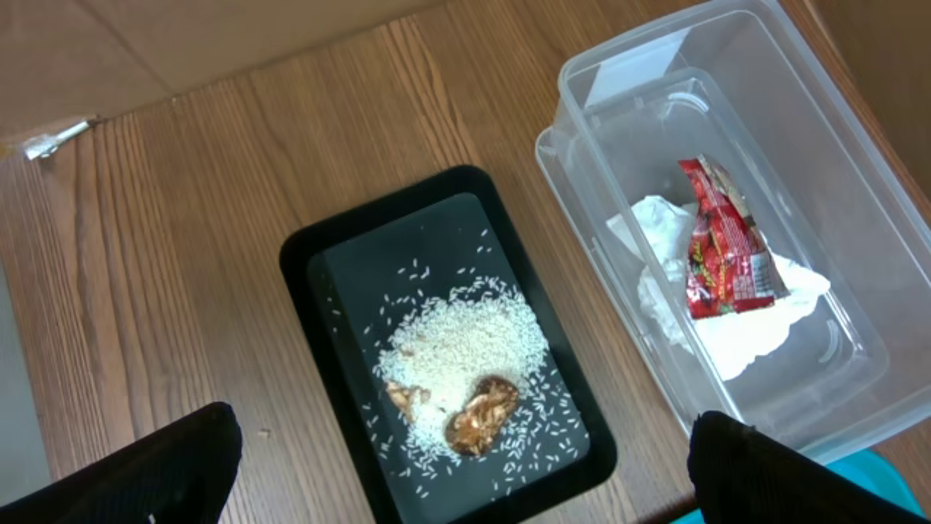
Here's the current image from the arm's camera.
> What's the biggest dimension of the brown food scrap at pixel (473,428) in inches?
2.7 in
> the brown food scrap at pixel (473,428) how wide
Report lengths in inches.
1.3 in
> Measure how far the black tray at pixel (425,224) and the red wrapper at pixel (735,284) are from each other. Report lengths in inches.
10.1 in
